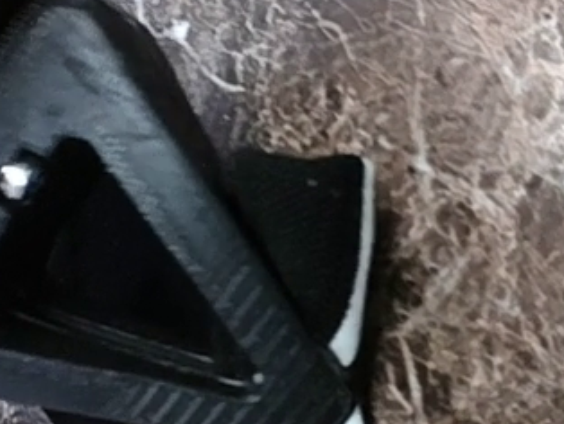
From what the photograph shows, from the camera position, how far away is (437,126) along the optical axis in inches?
4.38

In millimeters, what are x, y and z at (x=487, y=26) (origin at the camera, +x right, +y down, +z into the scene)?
(38, -35, 108)

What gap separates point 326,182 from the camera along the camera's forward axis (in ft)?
0.313

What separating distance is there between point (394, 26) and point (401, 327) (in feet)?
0.199

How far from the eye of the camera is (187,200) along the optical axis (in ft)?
0.273

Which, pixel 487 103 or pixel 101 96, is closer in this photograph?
pixel 101 96

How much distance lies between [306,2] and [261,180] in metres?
0.062

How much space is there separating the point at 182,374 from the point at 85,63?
5.1 cm

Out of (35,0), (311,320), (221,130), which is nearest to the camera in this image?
(35,0)

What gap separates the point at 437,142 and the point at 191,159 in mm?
50

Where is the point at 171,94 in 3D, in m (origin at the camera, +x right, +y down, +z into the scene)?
(-0.015, -0.016, 0.083)

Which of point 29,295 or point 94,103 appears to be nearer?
point 94,103

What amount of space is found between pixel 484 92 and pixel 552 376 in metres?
0.051

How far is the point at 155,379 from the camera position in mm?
92

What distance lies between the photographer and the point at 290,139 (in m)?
0.134

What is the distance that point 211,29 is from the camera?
0.161 m

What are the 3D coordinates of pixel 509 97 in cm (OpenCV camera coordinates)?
(4.0, -2.0, 10.2)

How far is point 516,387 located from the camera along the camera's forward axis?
9.2 cm

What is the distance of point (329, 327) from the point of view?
0.094 meters

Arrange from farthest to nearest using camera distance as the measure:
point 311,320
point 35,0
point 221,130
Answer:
point 221,130 > point 311,320 > point 35,0

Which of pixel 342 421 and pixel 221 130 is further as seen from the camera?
pixel 221 130

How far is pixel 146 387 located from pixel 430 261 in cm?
5.3

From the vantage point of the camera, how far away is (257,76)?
0.476ft
